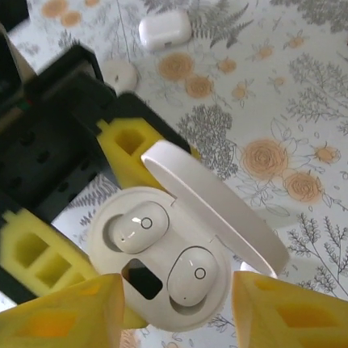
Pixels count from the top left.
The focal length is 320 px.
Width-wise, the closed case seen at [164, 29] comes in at 0.040 m.
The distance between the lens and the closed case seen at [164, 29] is 0.352 m.
